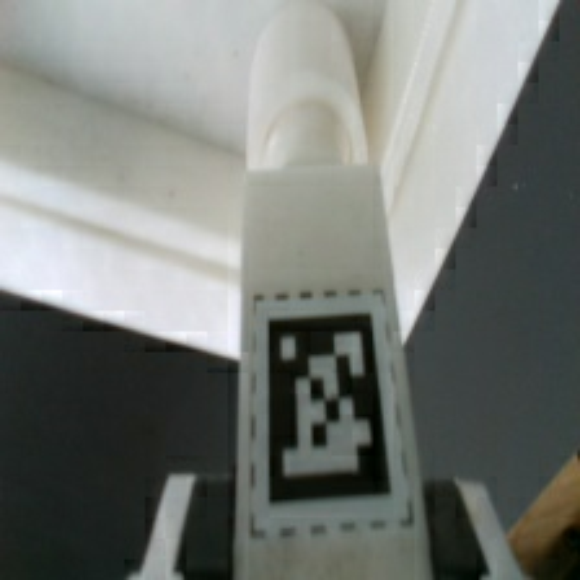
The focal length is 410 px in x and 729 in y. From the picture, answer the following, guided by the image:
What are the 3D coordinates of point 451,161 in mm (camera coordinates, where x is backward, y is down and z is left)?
(-112, -19, -43)

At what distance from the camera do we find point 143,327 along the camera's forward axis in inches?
5.13

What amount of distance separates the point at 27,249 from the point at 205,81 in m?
0.057

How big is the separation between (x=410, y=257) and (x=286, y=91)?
0.055 metres

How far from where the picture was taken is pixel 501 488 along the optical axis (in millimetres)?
245

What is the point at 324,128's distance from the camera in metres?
0.088

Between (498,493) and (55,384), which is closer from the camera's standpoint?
(55,384)

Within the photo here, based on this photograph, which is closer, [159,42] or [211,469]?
[159,42]

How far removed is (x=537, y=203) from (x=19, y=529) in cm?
28.3

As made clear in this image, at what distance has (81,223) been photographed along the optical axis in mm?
113

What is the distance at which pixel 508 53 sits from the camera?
9.9 cm

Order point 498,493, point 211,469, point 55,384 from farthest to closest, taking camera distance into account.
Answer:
point 498,493, point 211,469, point 55,384

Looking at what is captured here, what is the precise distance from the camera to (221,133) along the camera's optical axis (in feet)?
0.431

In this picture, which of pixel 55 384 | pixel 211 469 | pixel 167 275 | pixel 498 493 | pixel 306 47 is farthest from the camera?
pixel 498 493

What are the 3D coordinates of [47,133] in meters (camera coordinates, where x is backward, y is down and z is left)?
(-0.112, -0.023, 0.067)

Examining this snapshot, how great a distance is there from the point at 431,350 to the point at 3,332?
18.7cm

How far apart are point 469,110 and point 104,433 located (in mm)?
183

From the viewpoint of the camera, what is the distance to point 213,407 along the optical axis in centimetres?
19.9

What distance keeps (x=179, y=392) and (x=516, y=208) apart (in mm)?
151

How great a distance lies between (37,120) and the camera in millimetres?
113

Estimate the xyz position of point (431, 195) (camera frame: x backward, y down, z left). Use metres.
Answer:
(-0.116, -0.014, -0.039)

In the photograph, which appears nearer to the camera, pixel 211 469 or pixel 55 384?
pixel 55 384

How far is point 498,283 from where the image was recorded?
6.84 inches
